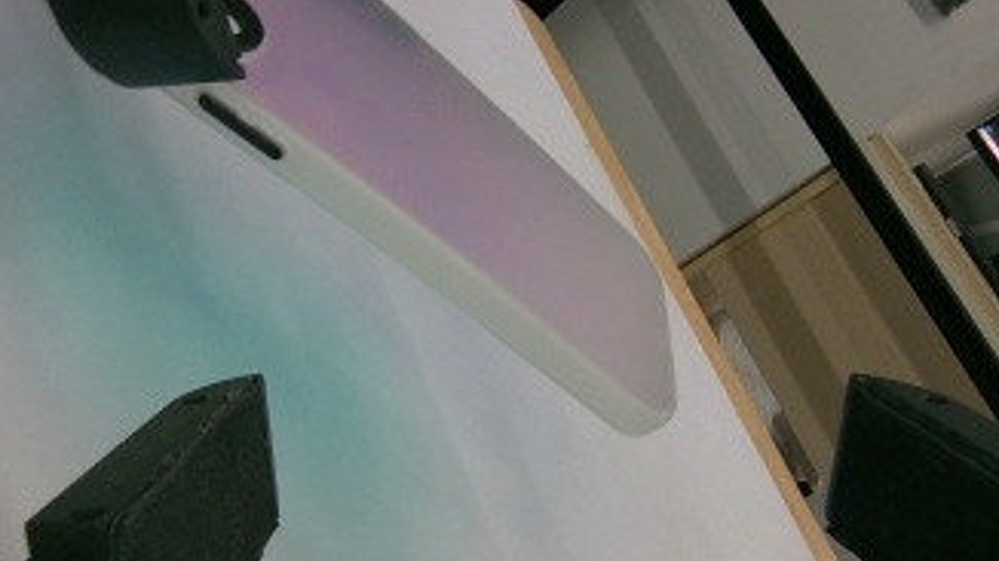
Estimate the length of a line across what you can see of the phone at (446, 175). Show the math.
Real span ≈ 11.5 cm
Opposite edges: (265, 40), (670, 342)
Apparent span = sqrt((670 - 265)^2 + (342 - 40)^2) = 505 px
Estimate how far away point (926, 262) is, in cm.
93.7
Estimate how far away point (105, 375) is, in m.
0.16
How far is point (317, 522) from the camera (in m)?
0.18
